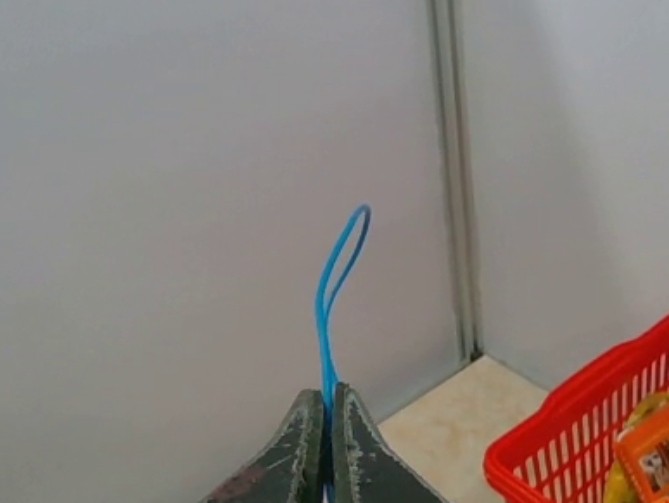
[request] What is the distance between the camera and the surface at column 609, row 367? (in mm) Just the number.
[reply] 653
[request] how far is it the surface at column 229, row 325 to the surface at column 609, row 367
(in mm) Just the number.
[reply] 441
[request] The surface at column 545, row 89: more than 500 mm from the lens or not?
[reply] yes
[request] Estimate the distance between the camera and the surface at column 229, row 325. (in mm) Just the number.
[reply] 835
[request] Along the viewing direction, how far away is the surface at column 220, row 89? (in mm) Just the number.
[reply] 734
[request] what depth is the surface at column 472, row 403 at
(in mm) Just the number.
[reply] 981
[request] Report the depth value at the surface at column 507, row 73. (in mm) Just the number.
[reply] 830
